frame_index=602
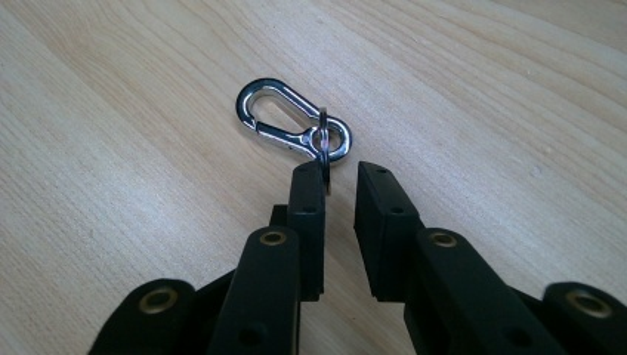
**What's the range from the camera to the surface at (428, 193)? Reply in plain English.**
It's about 121 mm away.

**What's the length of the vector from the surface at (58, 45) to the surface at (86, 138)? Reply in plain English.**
Roughly 46 mm in a straight line.

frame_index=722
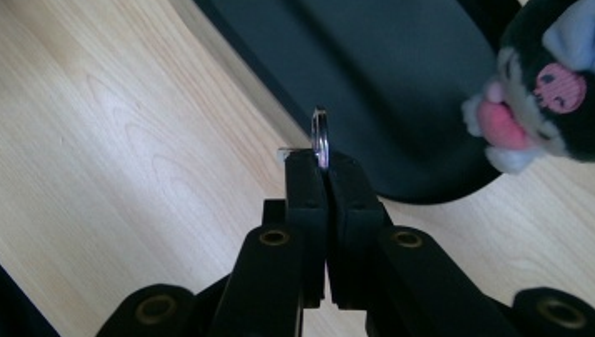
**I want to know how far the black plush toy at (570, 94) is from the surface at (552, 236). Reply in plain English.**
It comes to 159 mm.

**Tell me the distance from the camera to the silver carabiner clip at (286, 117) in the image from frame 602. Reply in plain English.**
128 mm.

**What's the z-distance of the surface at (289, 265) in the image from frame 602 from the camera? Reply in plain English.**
Around 63 mm.

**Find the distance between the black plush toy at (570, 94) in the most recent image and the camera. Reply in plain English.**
About 141 mm from the camera.

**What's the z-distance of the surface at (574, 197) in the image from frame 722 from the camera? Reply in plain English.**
Roughly 259 mm.

